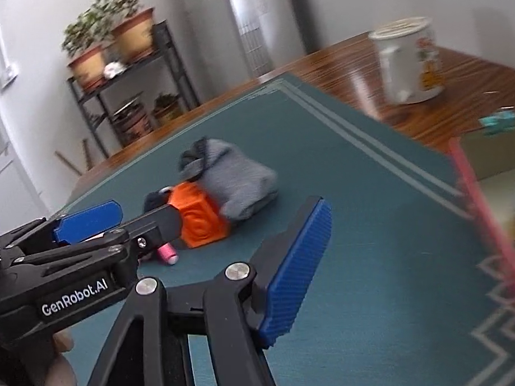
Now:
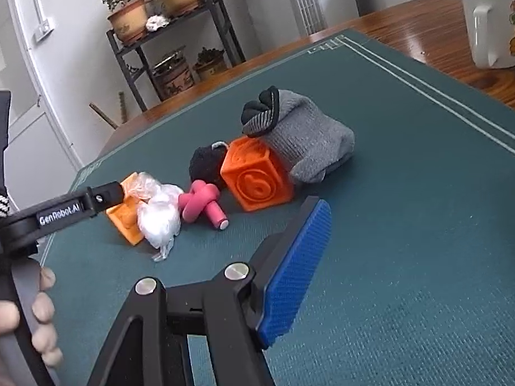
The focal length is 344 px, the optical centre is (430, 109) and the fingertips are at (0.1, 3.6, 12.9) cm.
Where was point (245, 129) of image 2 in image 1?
[182, 175]
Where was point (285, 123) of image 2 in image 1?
[214, 169]
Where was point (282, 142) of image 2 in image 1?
[212, 185]
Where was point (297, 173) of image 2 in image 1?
[225, 212]
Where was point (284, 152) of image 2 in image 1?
[216, 194]
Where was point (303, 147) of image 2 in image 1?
[230, 188]
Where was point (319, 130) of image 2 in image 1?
[243, 173]
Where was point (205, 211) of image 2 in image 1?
[157, 248]
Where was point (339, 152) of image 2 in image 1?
[262, 192]
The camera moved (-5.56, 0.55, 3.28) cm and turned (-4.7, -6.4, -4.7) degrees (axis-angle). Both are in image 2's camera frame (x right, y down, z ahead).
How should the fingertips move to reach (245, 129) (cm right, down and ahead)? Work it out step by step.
In image 1: (182, 175)
Lens distortion: too large to triangulate
Depth: about 26.6 cm
Right of the camera: about -16.0 cm
Down from the camera: about 1.7 cm
From the fingertips = (right, down, depth) - fingertips = (-16.0, 1.7, 26.6) - (0.1, 3.6, 12.9) = (-16.1, -1.9, 13.7) cm
Would closing now pinch that exact spot? no
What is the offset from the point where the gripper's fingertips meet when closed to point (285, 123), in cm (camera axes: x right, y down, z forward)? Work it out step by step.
In image 1: (214, 169)
Lens distortion: too large to triangulate
Depth: about 26.8 cm
Right of the camera: about -12.1 cm
Down from the camera: about 1.2 cm
From the fingertips = (right, down, depth) - fingertips = (-12.1, 1.2, 26.8) - (0.1, 3.6, 12.9) = (-12.2, -2.4, 13.9) cm
Would closing now pinch that exact spot? no
